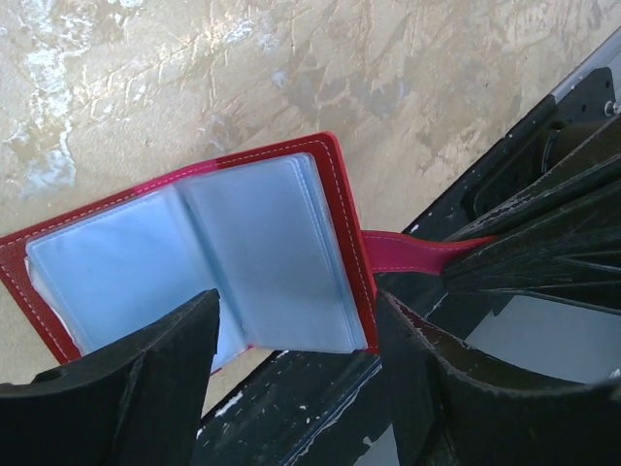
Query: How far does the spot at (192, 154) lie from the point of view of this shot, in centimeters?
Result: 17.7 centimetres or so.
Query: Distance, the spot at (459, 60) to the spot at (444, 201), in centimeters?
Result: I'd say 9.4 centimetres.
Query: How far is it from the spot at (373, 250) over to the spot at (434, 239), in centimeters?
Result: I get 13.1 centimetres.
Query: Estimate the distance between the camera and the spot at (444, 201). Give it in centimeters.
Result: Its depth is about 26.6 centimetres.
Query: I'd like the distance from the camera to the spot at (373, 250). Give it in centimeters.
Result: 15.0 centimetres or so.
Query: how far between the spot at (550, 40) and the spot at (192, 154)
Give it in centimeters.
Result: They're about 29.5 centimetres apart.
